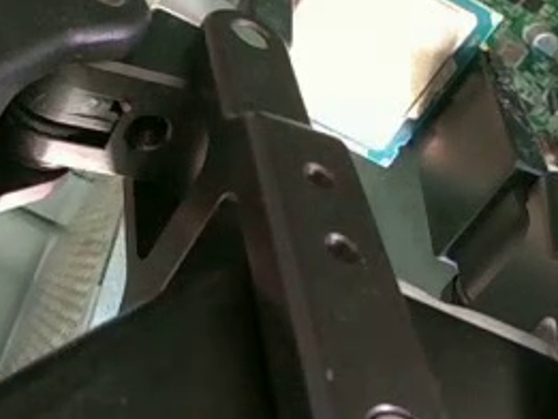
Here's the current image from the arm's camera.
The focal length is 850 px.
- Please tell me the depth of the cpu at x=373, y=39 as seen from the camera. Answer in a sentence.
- It's roughly 5.8 inches from the lens.
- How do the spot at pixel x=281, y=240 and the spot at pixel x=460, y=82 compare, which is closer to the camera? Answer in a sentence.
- It's the spot at pixel x=281, y=240.
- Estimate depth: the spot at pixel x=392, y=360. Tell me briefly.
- 2.8 inches from the camera.
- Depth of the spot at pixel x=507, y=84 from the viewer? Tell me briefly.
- Approximately 5.7 inches.
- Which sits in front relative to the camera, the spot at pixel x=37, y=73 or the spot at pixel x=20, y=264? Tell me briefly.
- the spot at pixel x=37, y=73
